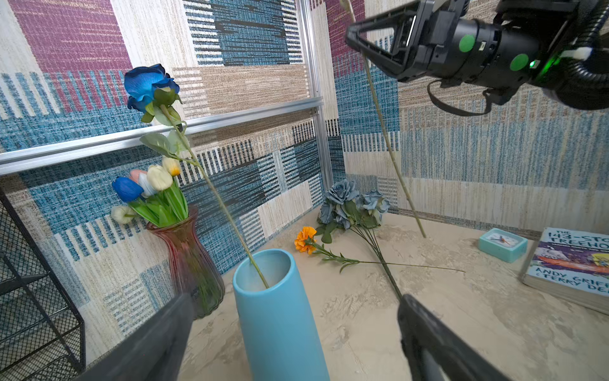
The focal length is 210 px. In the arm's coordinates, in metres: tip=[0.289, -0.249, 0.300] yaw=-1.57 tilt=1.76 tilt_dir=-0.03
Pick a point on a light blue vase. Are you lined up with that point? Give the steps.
Light blue vase: pixel (284, 351)
Where the gripper would land if it went straight down: below the image
Offset right in the image ≈ -0.033 m
Offset up in the image ≈ 0.089 m
Image right, in the arm's axes = (cos(yaw), sin(yaw)) = (cos(-1.57), sin(-1.57)) = (0.001, -1.000)
Image up, in the arm's axes = (-sin(yaw), cos(yaw)) = (1.000, 0.001)
Move = offset right · image right + offset up · image up = -0.033 · (0.001, -1.000) + 0.089 · (1.000, 0.001) = (0.089, 0.033) m
Target = tip + move = (0.289, -0.249) + (0.089, 0.033) = (0.378, -0.216) m
Length of the move = √(0.089² + 0.033²) = 0.095 m
Lined up (within 0.02 m)? 0.095 ≥ 0.02, so no
